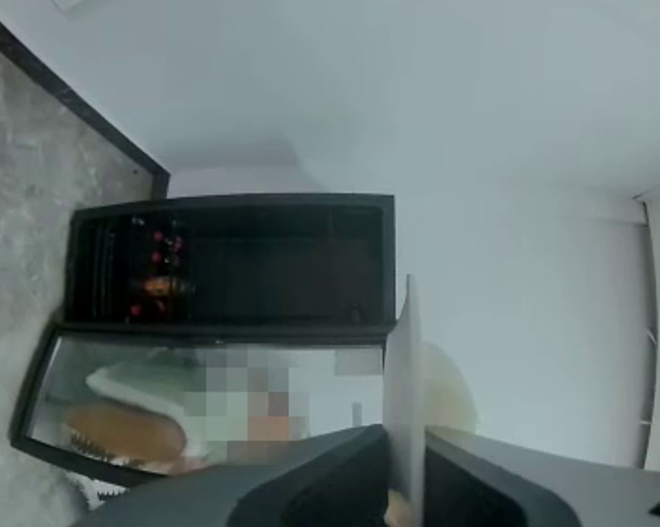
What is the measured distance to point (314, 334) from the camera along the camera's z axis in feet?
2.035

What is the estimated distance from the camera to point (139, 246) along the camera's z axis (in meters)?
0.868

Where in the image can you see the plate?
[404,372]

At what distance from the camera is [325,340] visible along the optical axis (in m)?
0.618

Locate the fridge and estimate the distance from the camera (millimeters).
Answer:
[231,261], 1012 millimeters

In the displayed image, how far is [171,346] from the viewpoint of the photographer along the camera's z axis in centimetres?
65.7

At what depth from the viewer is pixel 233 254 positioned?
1.014 meters

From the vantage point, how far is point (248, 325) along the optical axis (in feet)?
2.124
